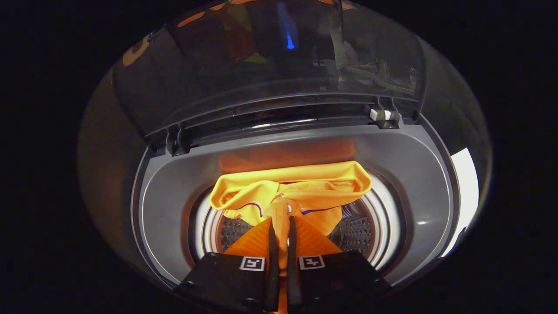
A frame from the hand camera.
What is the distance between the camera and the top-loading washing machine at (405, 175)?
Estimated at 121mm.
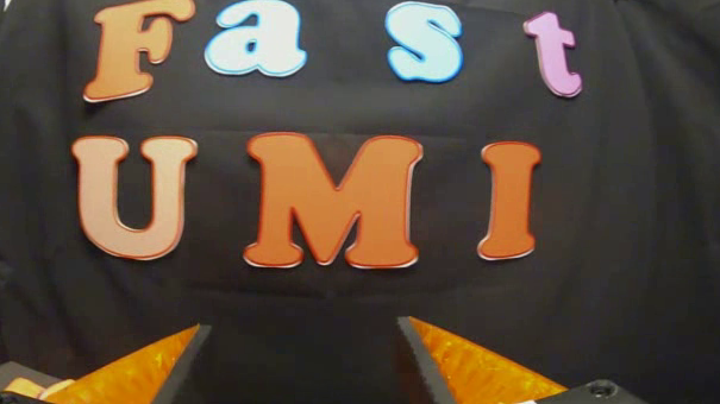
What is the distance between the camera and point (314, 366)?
Estimated at 823mm.
